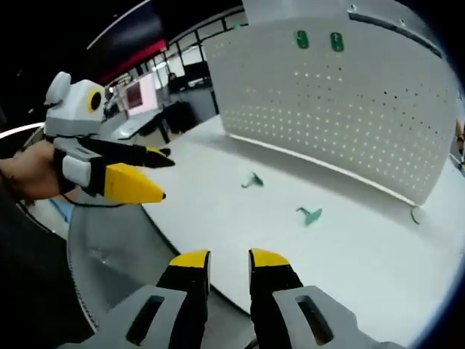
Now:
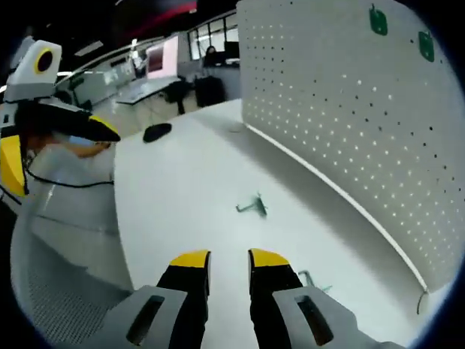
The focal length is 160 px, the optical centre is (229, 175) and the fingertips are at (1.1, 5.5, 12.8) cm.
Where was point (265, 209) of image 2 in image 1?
[261, 181]
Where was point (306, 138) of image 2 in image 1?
[282, 133]
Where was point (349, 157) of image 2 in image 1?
[315, 135]
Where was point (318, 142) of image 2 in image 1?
[292, 133]
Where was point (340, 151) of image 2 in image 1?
[308, 134]
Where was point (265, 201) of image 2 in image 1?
[260, 176]
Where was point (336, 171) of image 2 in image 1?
[309, 148]
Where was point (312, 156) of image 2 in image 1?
[289, 144]
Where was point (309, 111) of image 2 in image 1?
[278, 112]
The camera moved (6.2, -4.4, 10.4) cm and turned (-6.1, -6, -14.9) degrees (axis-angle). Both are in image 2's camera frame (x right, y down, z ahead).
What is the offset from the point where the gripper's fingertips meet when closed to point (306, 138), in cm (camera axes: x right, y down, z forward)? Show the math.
Match in image 1: (282, 133)
Lens distortion: small
Without the rotation = (282, 133) rotated by (6.1, 6, 14.9) degrees = (315, 131)
Parallax in x = 315 − 306 = 9 px, too small to triangulate
Estimated depth ≈ 28.5 cm
Right of the camera ≈ 15.5 cm
Down from the camera ≈ -7.4 cm
Offset = (right, down, depth) − fingertips = (15.5, -7.4, 28.5) − (1.1, 5.5, 12.8) = (14.4, -12.9, 15.7) cm
Is that point where the fingertips would close? no
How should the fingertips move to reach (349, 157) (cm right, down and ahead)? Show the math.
Match in image 1: (315, 135)
Lens distortion: significant, but it mostly cancels in the depth
Without the rotation = (315, 135) rotated by (6.1, 6, 14.9) degrees = (351, 141)
Parallax in y = 141 − 157 = -16 px
Pixels from centre = 141 − 175 = -34 px
Depth = (focal length × move down − pixels from centre × move ahead) / parallax = (160 × (-4.4) − (-34) × 10.4) / (-16) = (-704 − (-353.6)) / (-16) = -350.4 / (-16) = 21.9 cm
Right of the camera ≈ 21.1 cm
Down from the camera ≈ -3.2 cm
Offset = (right, down, depth) − fingertips = (21.1, -3.2, 21.9) − (1.1, 5.5, 12.8) = (20.0, -8.7, 9.1) cm
Is that point where the fingertips would close? no
